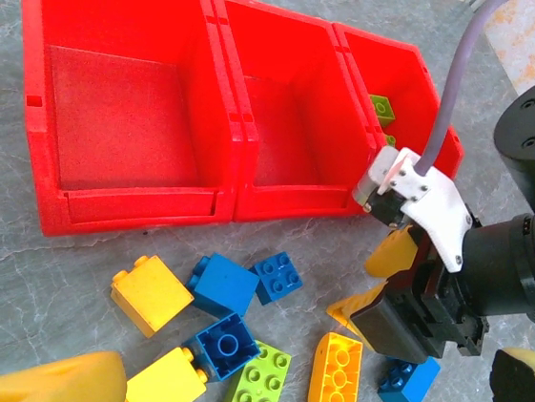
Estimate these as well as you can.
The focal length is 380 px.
[request] If the yellow brick located at column 170, row 384 were slid straight up to the top edge of the photo, would it still be in the left half?
[reply] yes
[request] If the yellow brick located at column 170, row 384's image x-coordinate (increasing rightward) were mistakenly reported using the blue brick located at column 278, row 276's, would the value be too large or too small?
[reply] too large
[request] Scanning this photo from top to bottom, which do you reach first, the blue brick located at column 278, row 276 or the yellow brick located at column 170, row 384?
[reply] the blue brick
[request] Putting the yellow lego located at column 149, row 293 into the spot the blue brick located at column 278, row 276 currently occupies means moving it which way in the image, right or left?
[reply] right
[request] If y counts upward from the bottom of the image, does max(y of the yellow brick located at column 170, row 384, y of the blue brick located at column 278, row 276) equal the y of the yellow brick located at column 170, row 384?
[reply] no
